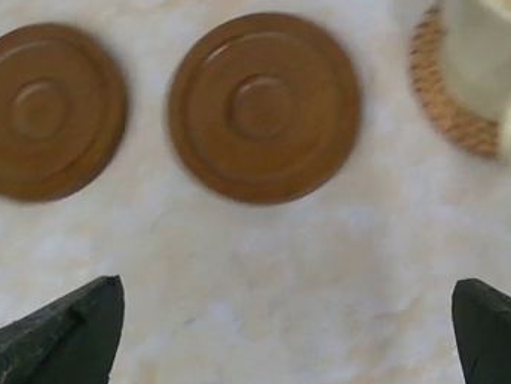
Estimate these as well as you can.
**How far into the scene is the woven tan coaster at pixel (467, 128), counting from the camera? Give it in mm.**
305

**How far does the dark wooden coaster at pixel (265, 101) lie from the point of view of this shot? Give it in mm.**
319

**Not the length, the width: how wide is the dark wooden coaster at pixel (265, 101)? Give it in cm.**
10.6

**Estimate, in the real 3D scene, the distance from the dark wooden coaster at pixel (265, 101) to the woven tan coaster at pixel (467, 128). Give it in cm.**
10.9

